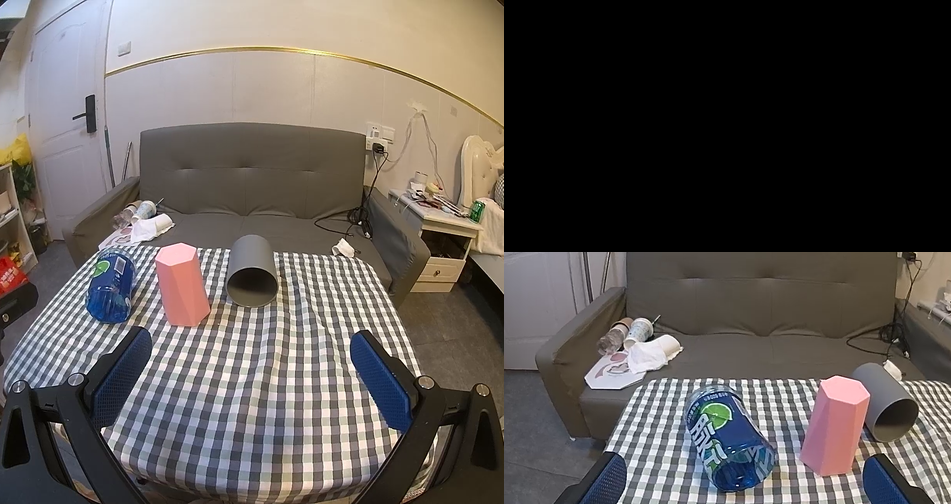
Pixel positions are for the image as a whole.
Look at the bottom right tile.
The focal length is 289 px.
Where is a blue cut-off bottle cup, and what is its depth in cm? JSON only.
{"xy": [729, 437], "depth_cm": 25.7}
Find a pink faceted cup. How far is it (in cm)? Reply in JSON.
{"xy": [833, 427], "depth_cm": 26.7}
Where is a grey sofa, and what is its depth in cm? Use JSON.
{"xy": [755, 315], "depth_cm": 113.4}
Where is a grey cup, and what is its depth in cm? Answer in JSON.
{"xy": [885, 403], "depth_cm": 31.2}
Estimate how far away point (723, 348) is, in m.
1.037
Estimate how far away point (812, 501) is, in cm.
26.4
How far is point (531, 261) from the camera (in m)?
1.119
